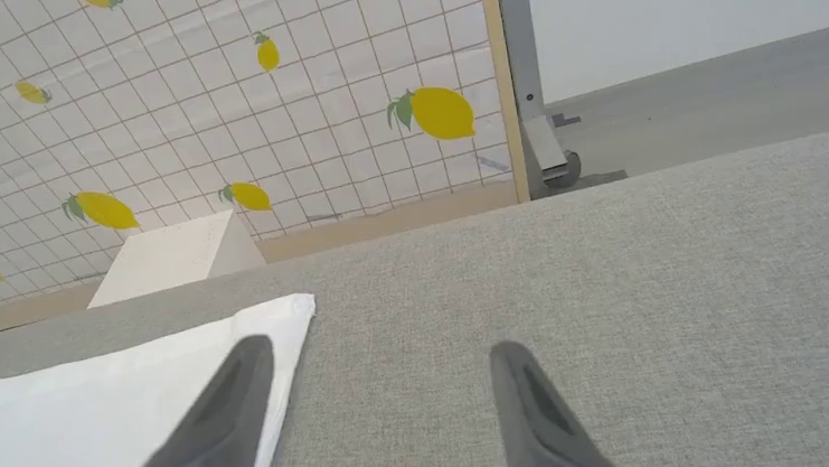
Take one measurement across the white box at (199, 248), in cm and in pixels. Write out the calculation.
Physical size ≈ 24.0 cm
Edges: (108, 272), (251, 236)
Size in the image = √((251 - 108)² + (272 - 236)²) = 147 px
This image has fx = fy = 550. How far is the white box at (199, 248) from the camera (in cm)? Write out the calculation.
Distance = focal length × physical size / size in the image = 550 × 24.0 / 147 = 89.8 cm
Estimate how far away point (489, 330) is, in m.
0.26
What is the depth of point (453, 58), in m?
0.70
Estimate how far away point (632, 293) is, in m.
0.25
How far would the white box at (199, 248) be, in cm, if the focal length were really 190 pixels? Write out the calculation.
Distance = focal length × physical size / size in the image = 190 × 24.0 / 147 = 31.0 cm
